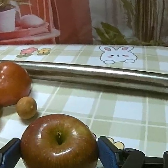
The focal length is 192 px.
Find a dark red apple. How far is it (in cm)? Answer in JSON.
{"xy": [59, 150], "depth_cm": 12.1}
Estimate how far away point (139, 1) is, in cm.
50.6
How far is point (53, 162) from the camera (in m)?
0.117
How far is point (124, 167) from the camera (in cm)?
7.7
